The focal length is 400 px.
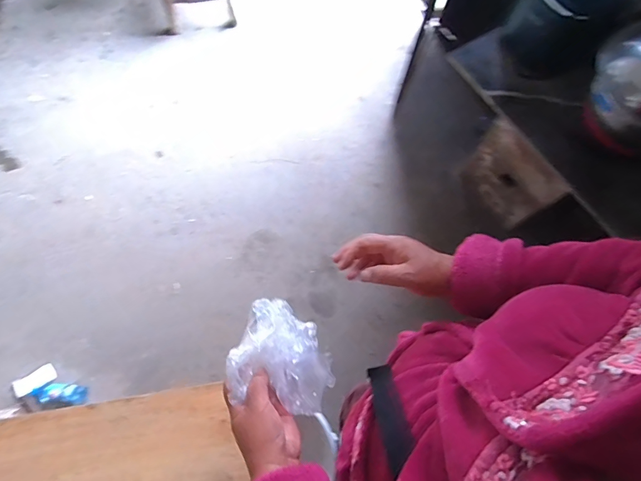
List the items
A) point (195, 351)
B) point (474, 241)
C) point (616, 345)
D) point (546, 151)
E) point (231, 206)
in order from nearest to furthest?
point (616, 345) < point (474, 241) < point (546, 151) < point (195, 351) < point (231, 206)

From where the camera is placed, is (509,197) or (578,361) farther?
(509,197)

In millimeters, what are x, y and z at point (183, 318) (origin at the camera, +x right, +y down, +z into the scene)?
(-483, 274, 1389)

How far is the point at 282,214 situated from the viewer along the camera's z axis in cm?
157.1

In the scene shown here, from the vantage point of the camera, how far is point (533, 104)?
3.396ft

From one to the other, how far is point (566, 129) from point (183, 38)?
1642 millimetres

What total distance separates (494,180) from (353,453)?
1.217 meters

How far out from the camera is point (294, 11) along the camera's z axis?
1.931 meters

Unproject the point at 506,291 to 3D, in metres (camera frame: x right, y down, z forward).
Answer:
(0.198, 0.054, 0.423)

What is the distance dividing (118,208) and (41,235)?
300mm

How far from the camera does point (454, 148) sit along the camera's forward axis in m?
1.570

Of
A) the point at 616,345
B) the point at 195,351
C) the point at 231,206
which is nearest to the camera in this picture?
the point at 616,345

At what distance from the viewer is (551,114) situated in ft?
3.365

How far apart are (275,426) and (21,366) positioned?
1327mm

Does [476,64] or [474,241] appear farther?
[476,64]

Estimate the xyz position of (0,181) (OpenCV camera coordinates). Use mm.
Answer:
(-1253, -232, 1532)

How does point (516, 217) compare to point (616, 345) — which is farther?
point (516, 217)

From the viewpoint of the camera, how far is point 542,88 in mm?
1022

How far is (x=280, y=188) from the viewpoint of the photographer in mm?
1553

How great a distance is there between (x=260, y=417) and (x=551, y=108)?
103.4 cm

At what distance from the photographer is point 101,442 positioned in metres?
0.693

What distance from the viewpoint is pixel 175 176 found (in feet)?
5.093

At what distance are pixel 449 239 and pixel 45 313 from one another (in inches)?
59.33
